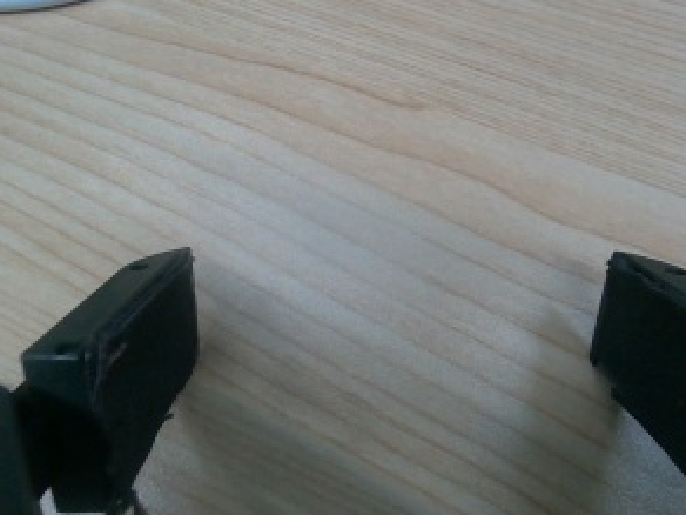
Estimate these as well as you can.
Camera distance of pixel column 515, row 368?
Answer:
12 cm
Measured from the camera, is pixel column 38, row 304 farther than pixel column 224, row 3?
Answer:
nope
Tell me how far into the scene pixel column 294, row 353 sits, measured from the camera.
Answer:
12 cm
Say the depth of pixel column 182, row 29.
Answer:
17 cm
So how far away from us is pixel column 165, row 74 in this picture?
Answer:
17 cm
